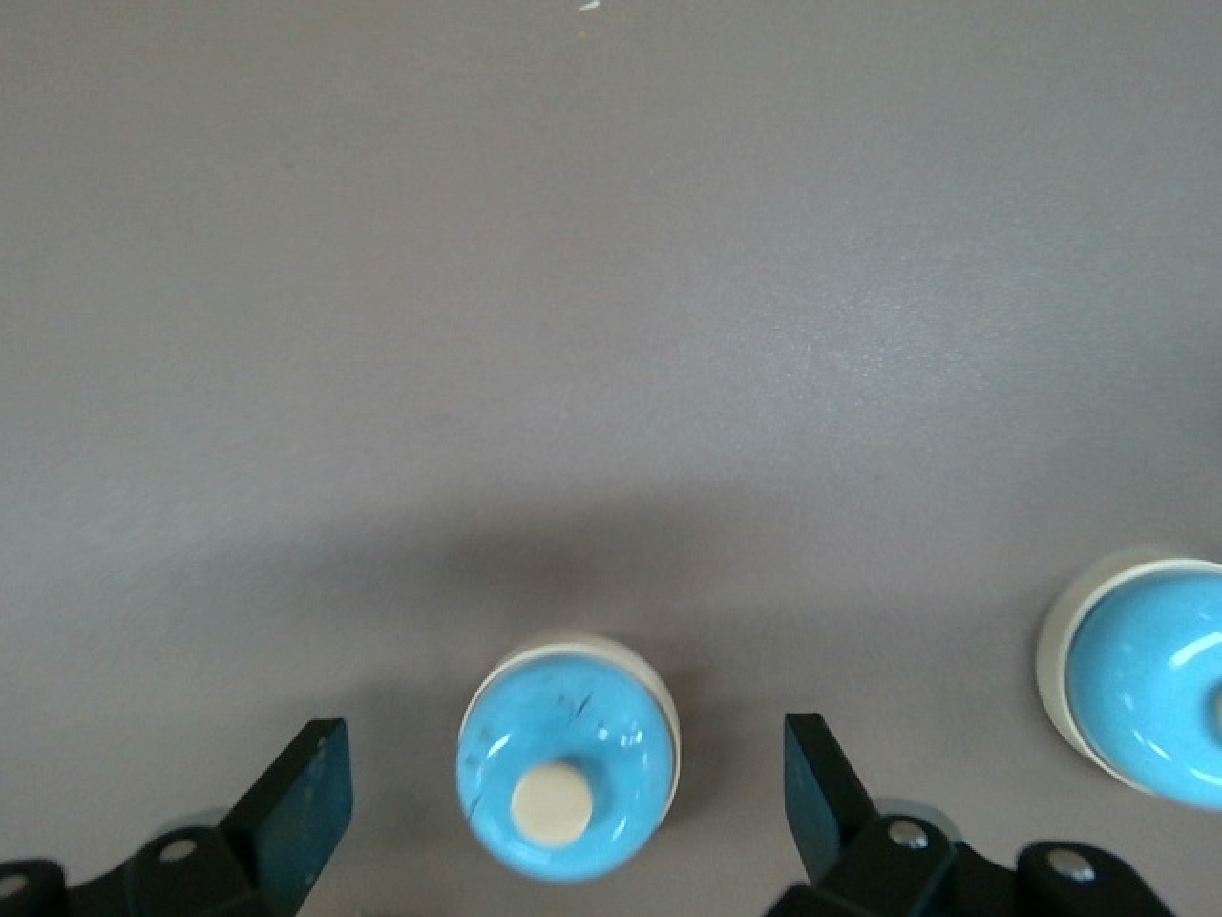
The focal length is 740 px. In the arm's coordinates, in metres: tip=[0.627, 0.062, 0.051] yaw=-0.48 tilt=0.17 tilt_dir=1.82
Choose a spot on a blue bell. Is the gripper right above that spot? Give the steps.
Blue bell: at (566, 761)
Going straight down, the gripper lands at: (580, 701)
Error right in the image ≈ -0.004 m
Error up in the image ≈ -0.012 m
Image right, in the arm's axes = (cos(yaw), sin(yaw)) = (cos(-0.48), sin(-0.48)) = (0.887, -0.462)
Image up, in the arm's axes = (-sin(yaw), cos(yaw)) = (0.462, 0.887)
Move = error right · image right + error up · image up = -0.004 · (0.887, -0.462) + (-0.012) · (0.462, 0.887) = (-0.009, -0.009) m
New position = tip + move = (0.627, 0.062) + (-0.009, -0.009) = (0.618, 0.053) m
Length of the move = √((-0.009)² + (-0.009)²) = 0.013 m
Lined up (within 0.02 m)? 0.013 < 0.02, so yes
